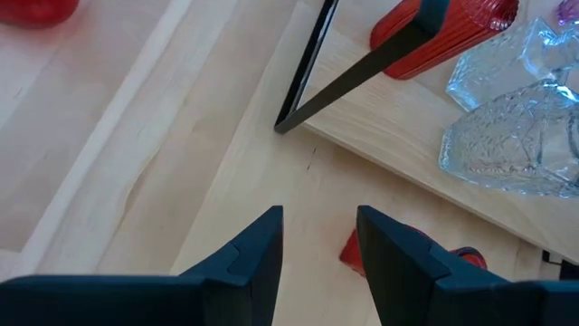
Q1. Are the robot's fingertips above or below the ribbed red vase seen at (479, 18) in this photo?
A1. In the photo, the robot's fingertips are below the ribbed red vase seen at (479, 18).

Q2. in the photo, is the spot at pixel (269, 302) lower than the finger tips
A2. Yes.

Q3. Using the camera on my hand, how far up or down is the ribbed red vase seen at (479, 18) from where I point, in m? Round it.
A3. The vertical component of the ribbed red vase seen at (479, 18)'s offset from the gripper axis, in the wrist image, is 0.08 metres up.

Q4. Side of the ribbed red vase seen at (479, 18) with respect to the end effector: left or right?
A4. To grasp the ribbed red vase seen at (479, 18), the jaws have to slide right.

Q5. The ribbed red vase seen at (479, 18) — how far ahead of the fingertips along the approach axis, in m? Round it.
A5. The forward offset of the ribbed red vase seen at (479, 18) from the gripper's fingertips along the tool axis is 0.10 metres.

